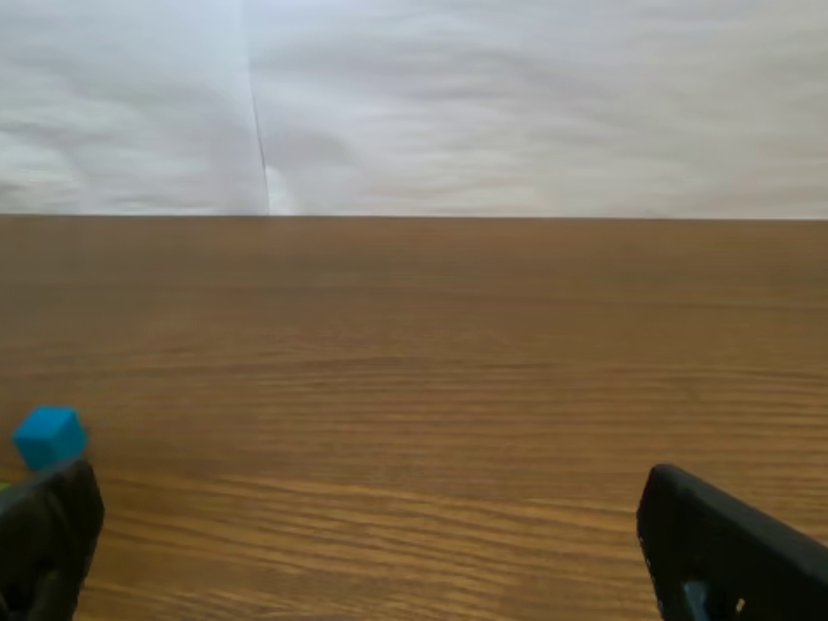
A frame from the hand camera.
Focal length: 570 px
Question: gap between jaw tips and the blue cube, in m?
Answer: 0.299 m

